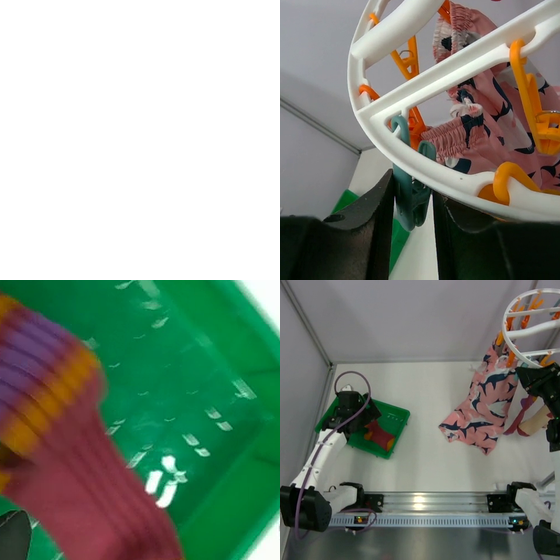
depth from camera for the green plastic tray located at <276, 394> Roughly 29.4cm.
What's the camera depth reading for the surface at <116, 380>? Roughly 28.7cm.
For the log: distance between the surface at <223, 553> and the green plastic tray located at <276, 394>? Roughly 11.3cm.
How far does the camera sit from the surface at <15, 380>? Roughly 22.9cm.
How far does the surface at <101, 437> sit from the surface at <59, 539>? Roughly 7.1cm.
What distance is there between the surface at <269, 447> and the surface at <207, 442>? Roughly 4.4cm.
